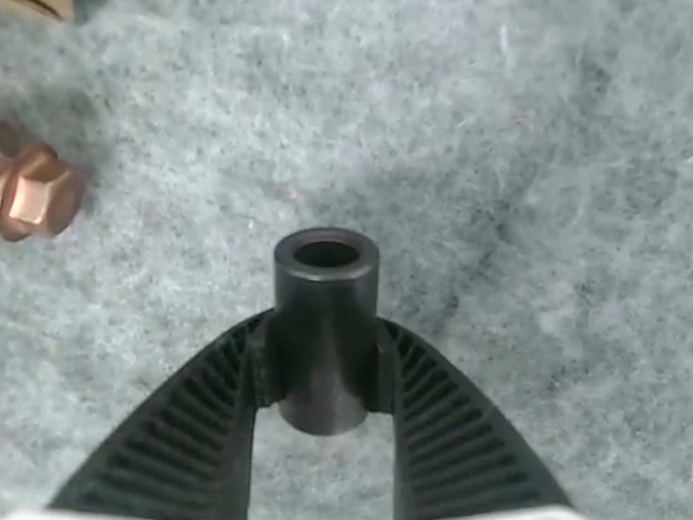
Which is the more faraway one, the spot at (157,430) or the black sleeve seen at (327,377)? Tell me briefly.
My answer is the black sleeve seen at (327,377).
I need to know which of the spot at (183,385) and the spot at (210,302) is farther from the camera. Tell me briefly.
I think the spot at (210,302).
how far away is the spot at (513,80) from the black sleeve seen at (327,377)
Use centimeters. Tell me briefly.
roughly 7.5 centimetres
Taking 30 centimetres as the threshold, is the spot at (361,191) beyond it from the camera?
No
